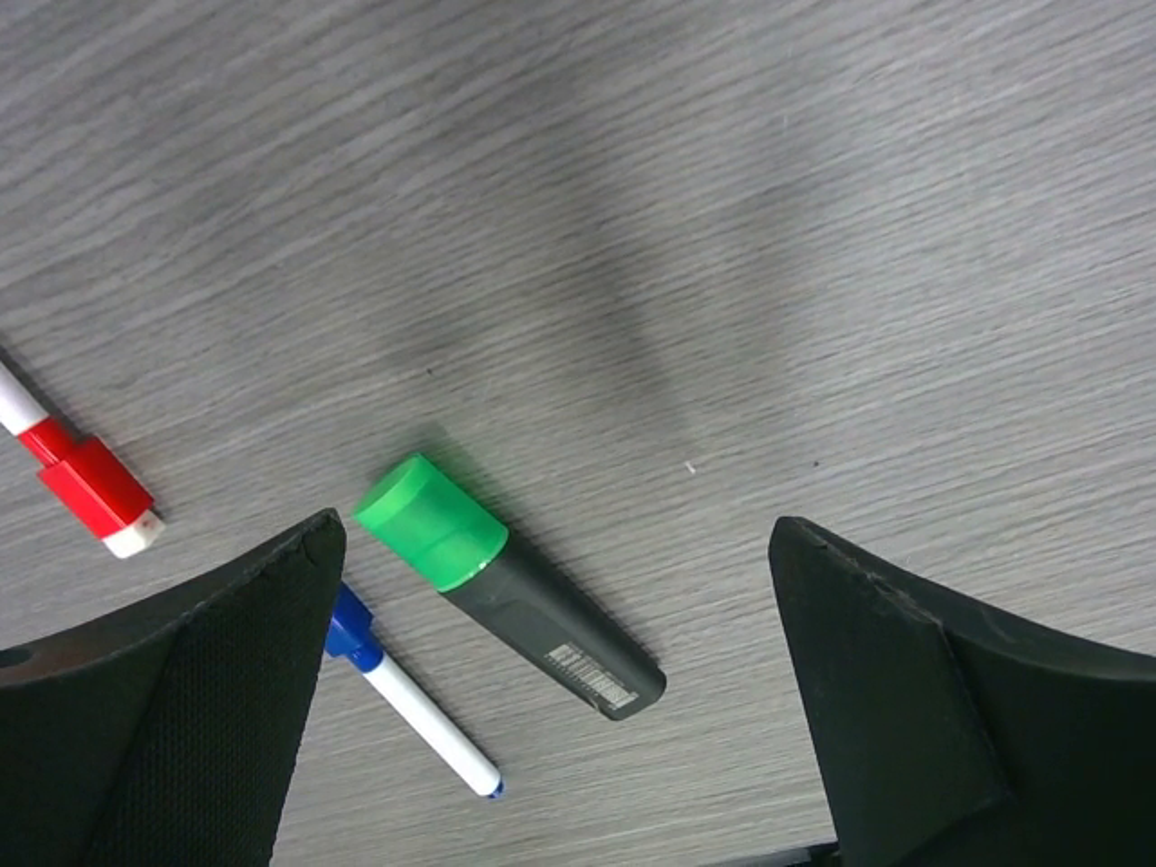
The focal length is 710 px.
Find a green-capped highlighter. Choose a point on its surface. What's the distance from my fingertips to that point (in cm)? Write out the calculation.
Where the fingertips would meet: at (563, 524), depth ~ 14.9 cm
Green-capped highlighter: at (488, 569), depth ~ 18.5 cm
Ahead = object depth - fingertip depth = 18.5 - 14.9 = 3.6 cm
Right of the fingertips ~ -2.0 cm
Down from the fingertips ~ 1.6 cm
Straight-line distance = sqrt(ahead**2 + right**2 + down**2) = sqrt(3.6**2 + (-2.0)**2 + 1.6**2) = 4.4 cm
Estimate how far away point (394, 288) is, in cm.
16.5
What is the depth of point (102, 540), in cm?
19.0
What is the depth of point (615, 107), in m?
0.145
